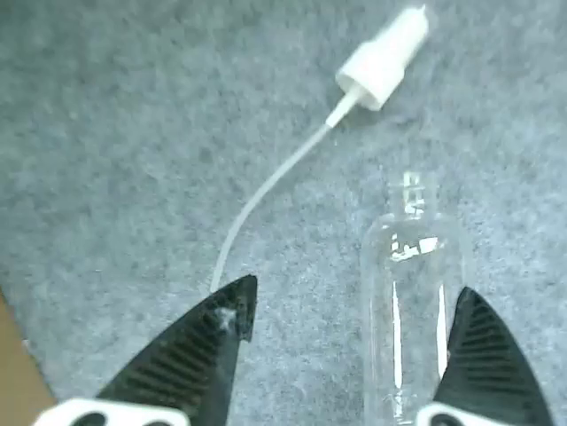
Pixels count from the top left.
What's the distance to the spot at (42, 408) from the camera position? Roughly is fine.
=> Close to 18 cm.
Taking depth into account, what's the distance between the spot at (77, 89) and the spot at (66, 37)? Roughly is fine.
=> ~2 cm
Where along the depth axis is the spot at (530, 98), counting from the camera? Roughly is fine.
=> The spot at (530, 98) sits about 17 cm away.
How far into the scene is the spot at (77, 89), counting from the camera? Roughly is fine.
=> Close to 18 cm.
